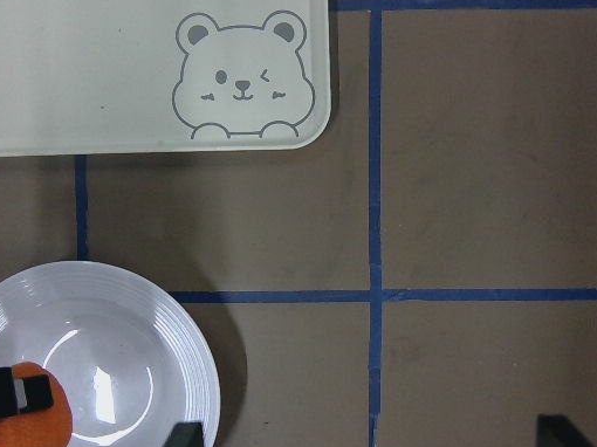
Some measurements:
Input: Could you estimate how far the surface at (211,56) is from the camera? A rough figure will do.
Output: 45 cm
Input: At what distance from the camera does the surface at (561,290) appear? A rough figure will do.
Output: 44 cm
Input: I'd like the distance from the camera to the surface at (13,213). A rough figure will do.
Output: 47 cm
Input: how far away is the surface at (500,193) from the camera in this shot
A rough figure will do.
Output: 44 cm
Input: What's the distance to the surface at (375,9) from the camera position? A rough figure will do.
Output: 44 cm
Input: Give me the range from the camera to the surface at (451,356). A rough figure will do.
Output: 45 cm
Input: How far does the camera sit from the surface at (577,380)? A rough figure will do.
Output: 45 cm
